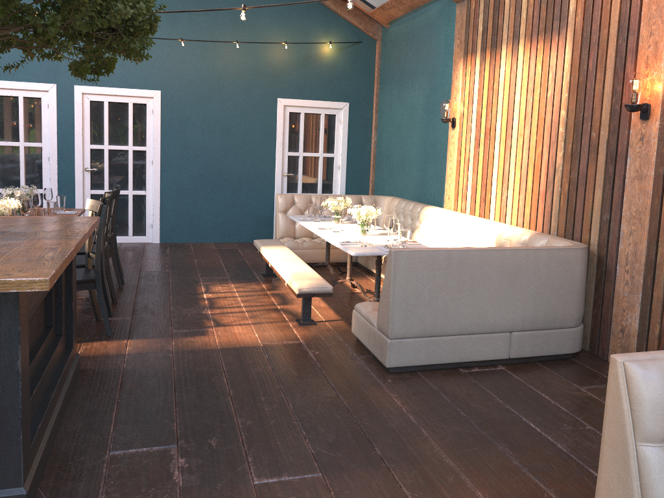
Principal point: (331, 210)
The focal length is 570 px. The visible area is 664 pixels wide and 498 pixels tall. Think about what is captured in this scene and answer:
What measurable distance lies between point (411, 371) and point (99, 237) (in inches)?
98.1

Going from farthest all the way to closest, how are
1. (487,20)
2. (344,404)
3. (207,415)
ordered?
(487,20)
(344,404)
(207,415)

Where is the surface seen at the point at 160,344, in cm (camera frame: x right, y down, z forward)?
(-128, 100, 428)

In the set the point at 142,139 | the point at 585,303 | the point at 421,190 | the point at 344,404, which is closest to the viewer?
the point at 344,404

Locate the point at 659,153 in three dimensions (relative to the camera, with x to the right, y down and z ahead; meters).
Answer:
(2.20, -0.38, 3.86)

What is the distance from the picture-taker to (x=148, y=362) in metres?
3.92

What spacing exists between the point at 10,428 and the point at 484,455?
7.11ft

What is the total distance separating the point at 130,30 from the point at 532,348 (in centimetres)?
340

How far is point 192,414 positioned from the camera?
321 centimetres

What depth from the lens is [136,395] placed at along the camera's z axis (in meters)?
3.42

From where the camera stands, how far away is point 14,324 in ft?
7.26

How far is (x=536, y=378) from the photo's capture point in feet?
12.9

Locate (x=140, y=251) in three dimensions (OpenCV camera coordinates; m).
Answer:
(-2.60, 0.56, 7.79)

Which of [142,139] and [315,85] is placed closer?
[142,139]

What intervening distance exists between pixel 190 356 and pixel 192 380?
41 cm

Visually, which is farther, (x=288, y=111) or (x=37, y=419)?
(x=288, y=111)

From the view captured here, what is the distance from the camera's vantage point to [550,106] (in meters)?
4.94

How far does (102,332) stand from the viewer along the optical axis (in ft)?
14.8

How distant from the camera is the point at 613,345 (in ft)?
13.9

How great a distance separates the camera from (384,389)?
3663mm

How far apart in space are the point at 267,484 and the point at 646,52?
3.68 meters

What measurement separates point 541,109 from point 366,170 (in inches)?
172

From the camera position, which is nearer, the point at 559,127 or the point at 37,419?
the point at 37,419
